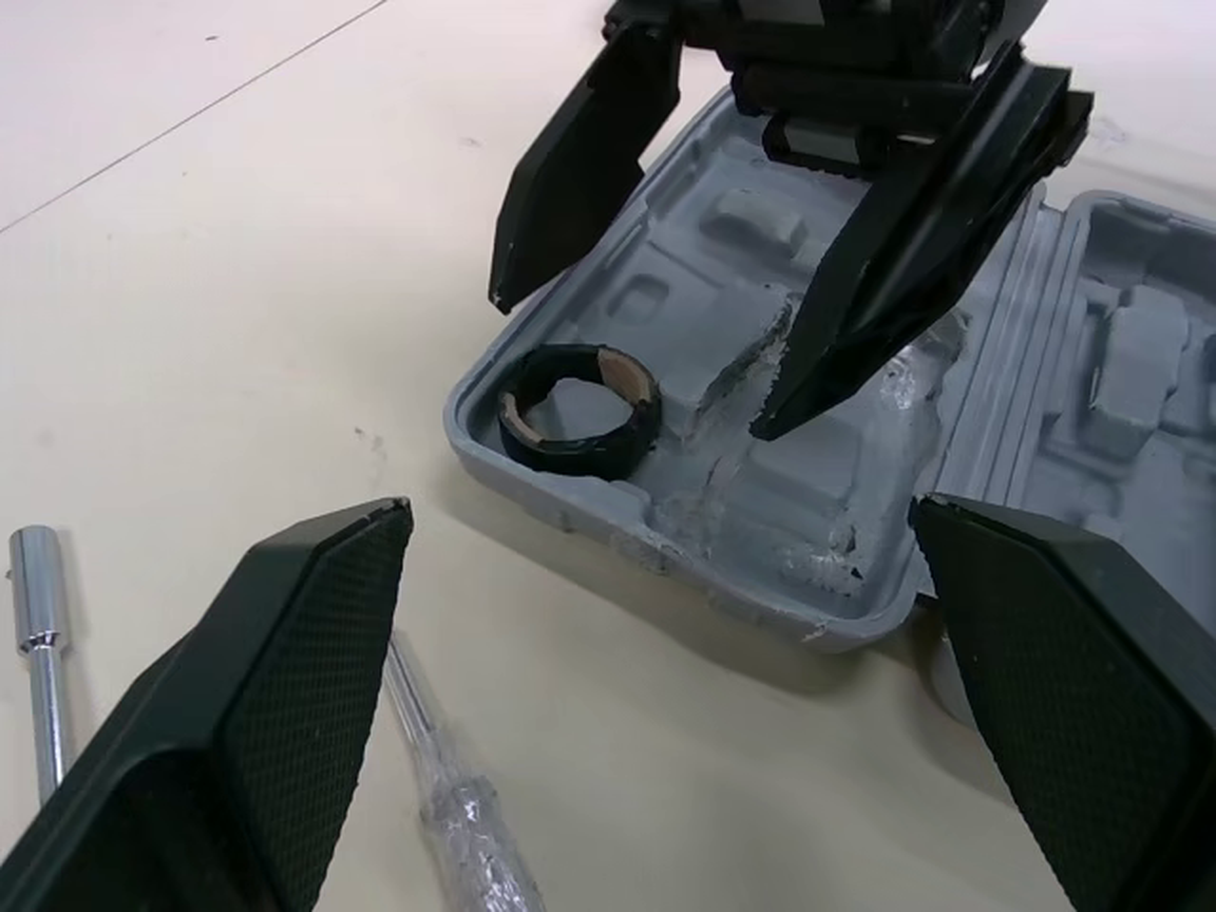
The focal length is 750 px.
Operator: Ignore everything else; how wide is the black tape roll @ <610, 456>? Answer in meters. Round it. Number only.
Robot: 0.04
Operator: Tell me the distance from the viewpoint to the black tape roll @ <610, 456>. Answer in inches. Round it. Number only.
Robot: 7
